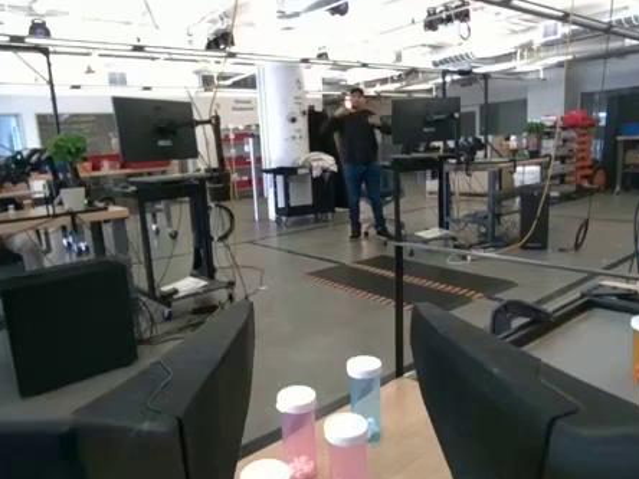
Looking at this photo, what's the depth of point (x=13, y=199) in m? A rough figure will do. 2.2
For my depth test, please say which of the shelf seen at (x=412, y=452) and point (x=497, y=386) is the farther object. shelf seen at (x=412, y=452)
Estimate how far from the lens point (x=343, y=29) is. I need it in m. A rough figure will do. 4.5
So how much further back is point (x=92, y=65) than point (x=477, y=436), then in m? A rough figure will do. 3.9
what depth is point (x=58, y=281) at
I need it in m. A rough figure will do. 2.1
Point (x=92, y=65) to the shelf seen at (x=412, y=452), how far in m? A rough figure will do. 4.5
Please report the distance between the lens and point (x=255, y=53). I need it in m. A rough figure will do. 4.1
